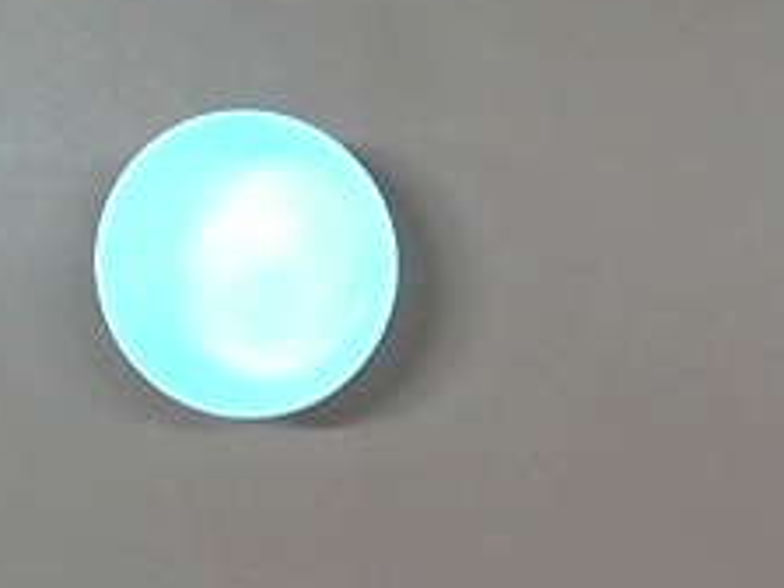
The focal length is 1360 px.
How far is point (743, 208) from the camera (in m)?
0.560
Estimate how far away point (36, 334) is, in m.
0.580
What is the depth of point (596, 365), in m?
0.570
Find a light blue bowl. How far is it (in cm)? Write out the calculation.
Position in the image: (246, 243)
Edges: (138, 155), (356, 373)
Size in the image = √((356 - 138)² + (373 - 155)²) = 308 px
Real size ≈ 12.1 cm
Distance from the camera = focal length · real size / size in the image = 1360 · 12.1 / 308 = 53.4 cm
